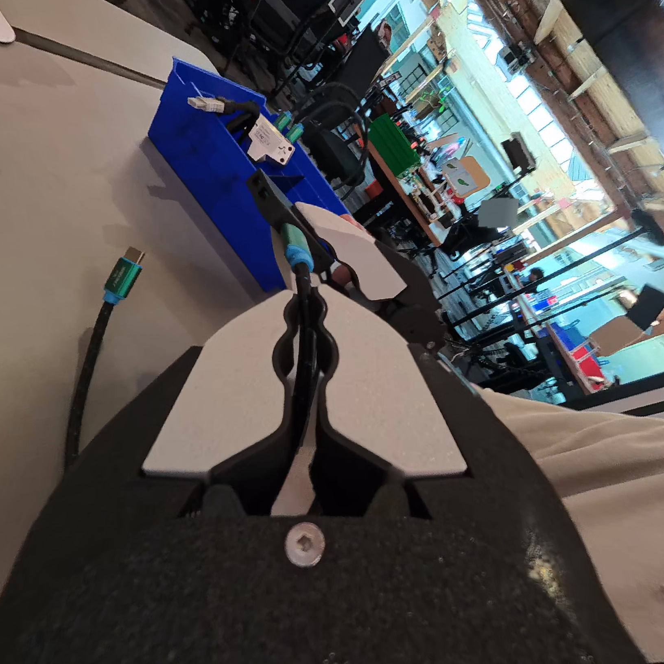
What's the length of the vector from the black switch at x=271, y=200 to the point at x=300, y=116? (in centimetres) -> About 219 cm
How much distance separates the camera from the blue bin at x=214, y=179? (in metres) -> About 0.39 m
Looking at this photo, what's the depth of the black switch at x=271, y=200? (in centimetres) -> About 18 cm
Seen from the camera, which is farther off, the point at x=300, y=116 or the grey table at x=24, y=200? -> The point at x=300, y=116
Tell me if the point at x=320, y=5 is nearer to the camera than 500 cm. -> Yes
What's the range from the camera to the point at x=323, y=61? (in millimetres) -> About 4046 mm
